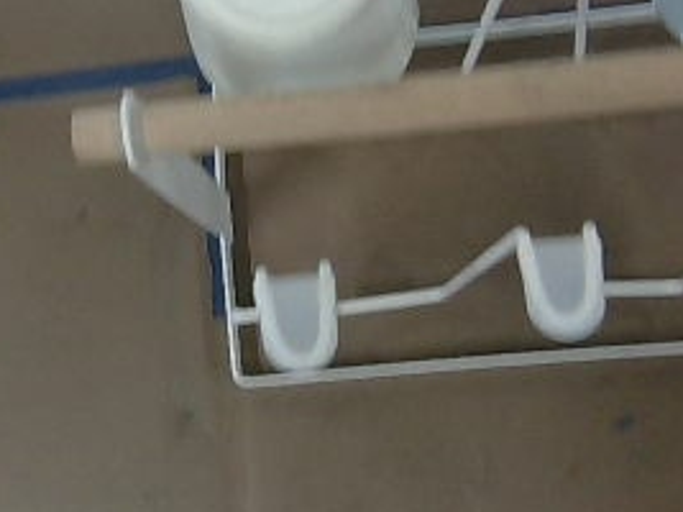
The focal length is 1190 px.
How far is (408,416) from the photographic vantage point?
1.583 ft

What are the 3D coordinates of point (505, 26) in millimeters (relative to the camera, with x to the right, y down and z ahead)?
(65, -91, 477)

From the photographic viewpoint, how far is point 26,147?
486mm

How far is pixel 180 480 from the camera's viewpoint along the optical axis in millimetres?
486

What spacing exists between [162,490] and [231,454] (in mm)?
32

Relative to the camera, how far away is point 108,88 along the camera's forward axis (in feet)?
1.59

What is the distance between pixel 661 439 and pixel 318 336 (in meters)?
0.15

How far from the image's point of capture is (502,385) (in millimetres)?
481

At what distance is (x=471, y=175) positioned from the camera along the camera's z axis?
1.576 ft

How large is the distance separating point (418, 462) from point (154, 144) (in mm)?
204

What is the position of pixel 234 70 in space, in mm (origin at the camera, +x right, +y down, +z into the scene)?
(-36, -61, 391)

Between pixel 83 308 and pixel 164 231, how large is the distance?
0.05m

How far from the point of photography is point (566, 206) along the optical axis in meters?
0.48

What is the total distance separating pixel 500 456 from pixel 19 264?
0.21 m

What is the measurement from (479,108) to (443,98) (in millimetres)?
10

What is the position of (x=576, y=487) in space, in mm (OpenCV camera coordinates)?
(92, 91, 481)

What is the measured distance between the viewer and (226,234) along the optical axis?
46.8 cm

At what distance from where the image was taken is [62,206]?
1.595ft
